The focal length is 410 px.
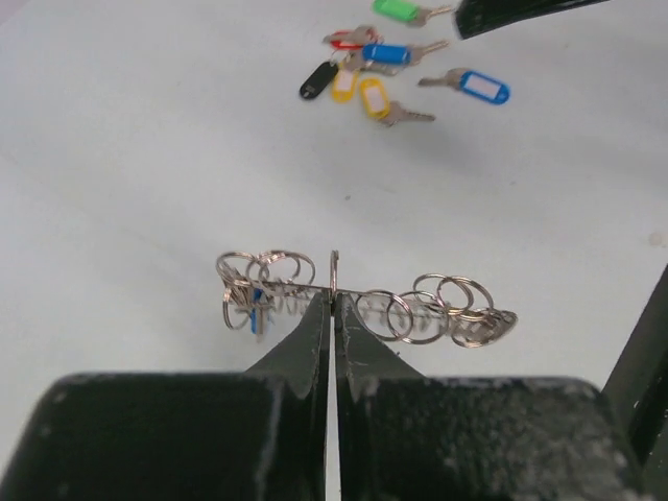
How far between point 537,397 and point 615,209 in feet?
1.249

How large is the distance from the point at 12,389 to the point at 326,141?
1.099 feet

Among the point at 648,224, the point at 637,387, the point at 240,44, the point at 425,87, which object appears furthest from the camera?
the point at 240,44

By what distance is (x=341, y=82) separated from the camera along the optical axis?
15.57 inches

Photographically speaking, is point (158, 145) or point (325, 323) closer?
point (325, 323)

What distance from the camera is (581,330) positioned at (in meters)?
0.313

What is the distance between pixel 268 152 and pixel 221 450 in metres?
0.370

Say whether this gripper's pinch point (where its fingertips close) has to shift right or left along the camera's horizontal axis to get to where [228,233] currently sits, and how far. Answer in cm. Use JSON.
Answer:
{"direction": "left", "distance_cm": 9.4}

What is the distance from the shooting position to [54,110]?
415 millimetres

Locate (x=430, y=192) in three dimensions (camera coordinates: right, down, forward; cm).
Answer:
(8.1, -5.3, 35.7)

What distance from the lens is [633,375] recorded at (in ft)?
0.996

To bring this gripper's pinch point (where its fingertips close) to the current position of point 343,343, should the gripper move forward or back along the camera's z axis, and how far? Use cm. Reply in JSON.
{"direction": "back", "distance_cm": 5.2}

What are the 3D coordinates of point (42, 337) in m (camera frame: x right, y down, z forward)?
(-0.247, 0.070, 0.338)

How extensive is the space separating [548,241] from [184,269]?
1.009ft

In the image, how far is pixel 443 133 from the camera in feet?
1.228

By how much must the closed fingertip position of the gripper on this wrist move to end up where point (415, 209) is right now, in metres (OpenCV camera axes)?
(0.069, -0.056, 0.203)

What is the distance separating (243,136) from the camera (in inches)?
15.29

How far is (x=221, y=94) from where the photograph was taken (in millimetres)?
406

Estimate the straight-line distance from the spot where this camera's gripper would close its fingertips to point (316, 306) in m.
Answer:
0.021

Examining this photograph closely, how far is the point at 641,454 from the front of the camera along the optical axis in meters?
0.286

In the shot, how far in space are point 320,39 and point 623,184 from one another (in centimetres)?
31.8

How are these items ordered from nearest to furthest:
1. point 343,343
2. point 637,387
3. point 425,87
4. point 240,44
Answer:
point 343,343 < point 637,387 < point 425,87 < point 240,44

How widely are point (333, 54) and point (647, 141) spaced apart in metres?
0.303

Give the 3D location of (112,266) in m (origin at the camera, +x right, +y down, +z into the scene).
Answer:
(-0.197, 0.011, 0.354)

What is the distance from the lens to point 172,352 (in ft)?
1.071

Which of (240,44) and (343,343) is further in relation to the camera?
(240,44)

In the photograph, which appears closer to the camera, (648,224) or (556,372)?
(556,372)
